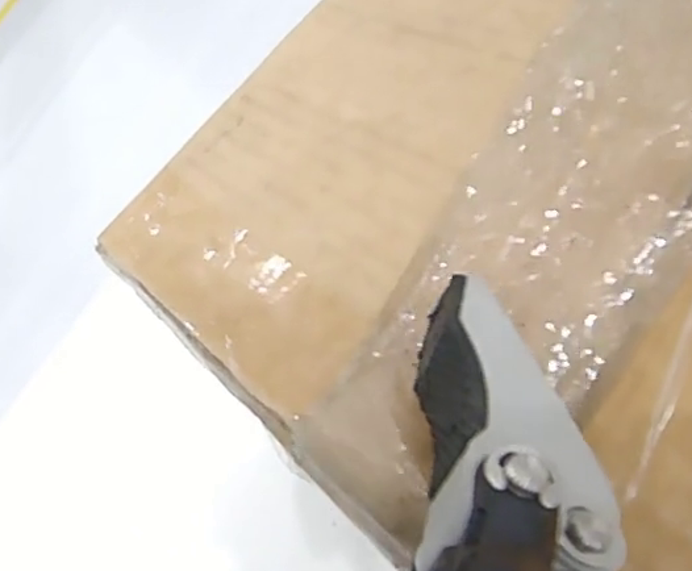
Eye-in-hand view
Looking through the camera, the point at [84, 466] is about 0.34 m away.
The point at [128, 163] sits 1.49 m from the camera.
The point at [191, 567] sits 0.29 m from the camera.
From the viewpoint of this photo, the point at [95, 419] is 0.35 m away.
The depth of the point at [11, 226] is 1.55 m.
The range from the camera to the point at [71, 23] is 2.01 m.
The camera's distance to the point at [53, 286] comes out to 1.36 m.
